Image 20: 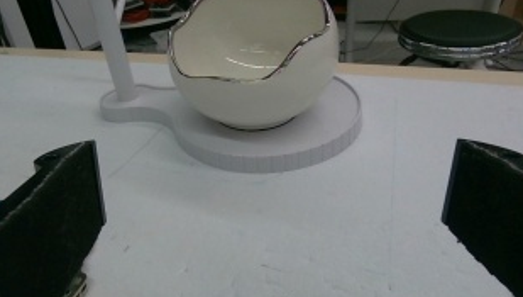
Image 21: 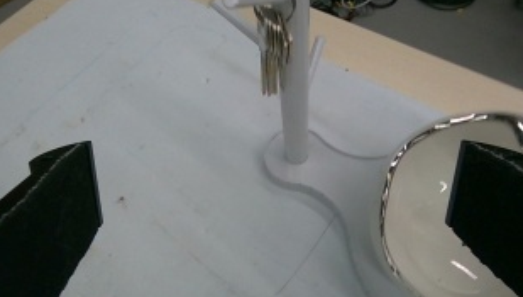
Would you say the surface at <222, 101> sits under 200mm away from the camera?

no

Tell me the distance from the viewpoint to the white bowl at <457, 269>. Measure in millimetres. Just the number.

274

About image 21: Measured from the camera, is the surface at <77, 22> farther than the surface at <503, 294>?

yes

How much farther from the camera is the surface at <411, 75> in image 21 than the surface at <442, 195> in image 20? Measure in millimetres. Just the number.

140

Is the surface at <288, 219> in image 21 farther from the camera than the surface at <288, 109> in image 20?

yes

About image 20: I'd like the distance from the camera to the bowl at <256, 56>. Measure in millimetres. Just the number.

343

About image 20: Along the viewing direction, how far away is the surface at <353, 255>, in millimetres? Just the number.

212

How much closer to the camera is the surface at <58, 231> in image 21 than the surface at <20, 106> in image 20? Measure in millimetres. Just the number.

330

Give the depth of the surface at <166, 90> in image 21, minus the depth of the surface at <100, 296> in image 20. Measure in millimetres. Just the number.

205

